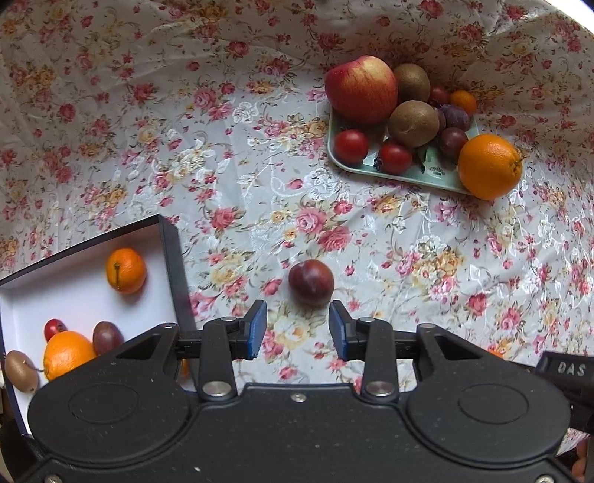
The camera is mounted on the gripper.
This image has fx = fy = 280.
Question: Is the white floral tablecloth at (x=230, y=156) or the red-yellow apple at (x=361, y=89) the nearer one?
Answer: The red-yellow apple

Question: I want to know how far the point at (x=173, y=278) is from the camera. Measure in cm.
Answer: 20.5 centimeters

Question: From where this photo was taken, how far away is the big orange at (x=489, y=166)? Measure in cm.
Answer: 20.0 centimeters

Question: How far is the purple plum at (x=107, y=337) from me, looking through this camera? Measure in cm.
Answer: 19.5 centimeters

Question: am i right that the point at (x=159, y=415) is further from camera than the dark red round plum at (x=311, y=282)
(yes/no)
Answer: No

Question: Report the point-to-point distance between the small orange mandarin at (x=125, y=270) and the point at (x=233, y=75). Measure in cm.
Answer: 24.9 centimeters

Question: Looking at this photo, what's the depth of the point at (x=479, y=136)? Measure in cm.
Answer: 21.1 centimeters

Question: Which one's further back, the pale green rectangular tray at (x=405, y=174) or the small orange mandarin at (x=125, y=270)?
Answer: The pale green rectangular tray

